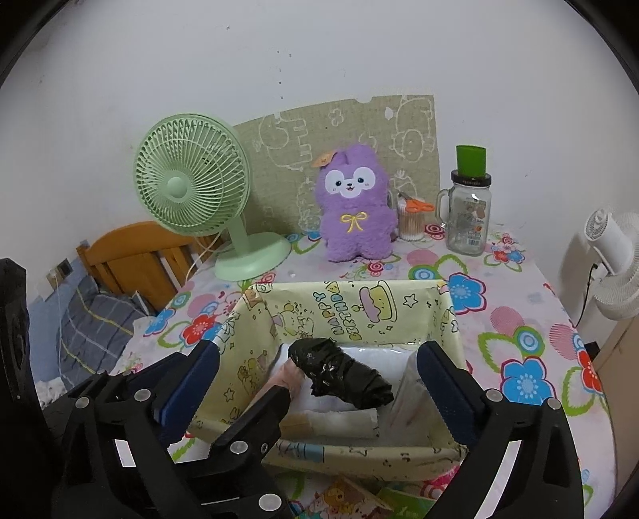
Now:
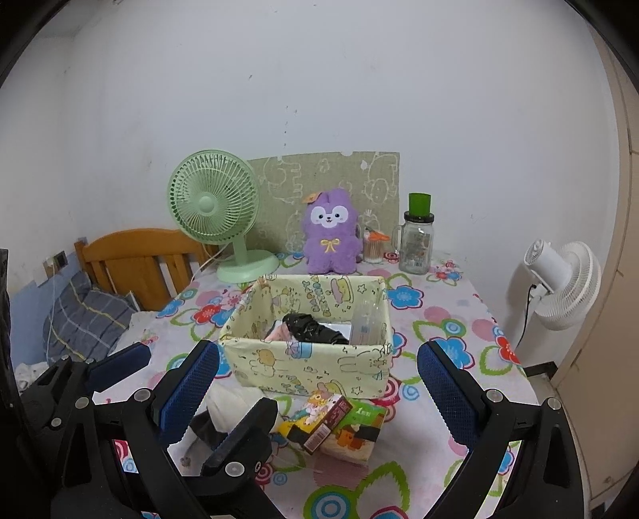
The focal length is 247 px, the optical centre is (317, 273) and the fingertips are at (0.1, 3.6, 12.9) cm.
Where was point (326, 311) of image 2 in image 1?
[354, 334]
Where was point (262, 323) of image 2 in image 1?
[259, 357]
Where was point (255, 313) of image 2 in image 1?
[242, 350]
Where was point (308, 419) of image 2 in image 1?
out of view
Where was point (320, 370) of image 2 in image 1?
[343, 469]
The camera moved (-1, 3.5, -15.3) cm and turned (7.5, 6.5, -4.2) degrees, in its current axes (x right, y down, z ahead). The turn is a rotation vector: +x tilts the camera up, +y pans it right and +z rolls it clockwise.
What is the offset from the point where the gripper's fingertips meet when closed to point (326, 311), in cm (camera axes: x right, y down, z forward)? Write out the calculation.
Same point in image 1: (354, 334)
Lens distortion: small
With the camera's turn undone = (354, 334) rotated by (-7.5, -6.5, 4.2) degrees = (321, 371)
Shift in y = 371 − 311 = 60 px
Pixels from centre = 371 − 273 = 98 px
Depth = (focal length × move down − pixels from centre × move ahead) ÷ shift = (247 × 3.5 − 98 × (-15.3)) ÷ 60 = (864.5 − (-1499.4)) ÷ 60 = 2363.9 ÷ 60 = 39.4 cm
Right of the camera = (x − centre x) × depth ÷ focal length = (326 − 317) × 39.4 ÷ 247 = 1.4 cm
Down from the camera = (y − centre y) × depth ÷ focal length = (311 − 273) × 39.4 ÷ 247 = 6.1 cm
From the fingertips = (right, down, depth) − fingertips = (1.4, 6.1, 39.4) − (0.1, 3.6, 12.9) = (1.3, 2.5, 26.5) cm
Between the fingers? no
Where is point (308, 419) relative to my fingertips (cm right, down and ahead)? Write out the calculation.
Same point in image 1: out of view, so can't triangulate
Depth ≈ 22.6 cm
Right of the camera ≈ -0.9 cm
Down from the camera ≈ 15.3 cm
From the fingertips = (right, down, depth) − fingertips = (-0.9, 15.3, 22.6) − (0.1, 3.6, 12.9) = (-1.0, 11.7, 9.7) cm
Between the fingers? no
